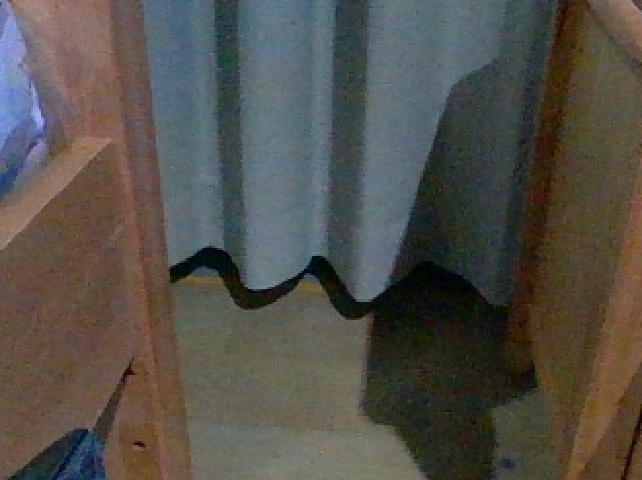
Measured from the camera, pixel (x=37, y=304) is 42cm away.
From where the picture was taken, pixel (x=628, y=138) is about 45cm away.
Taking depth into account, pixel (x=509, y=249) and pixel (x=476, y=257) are 5cm apart.
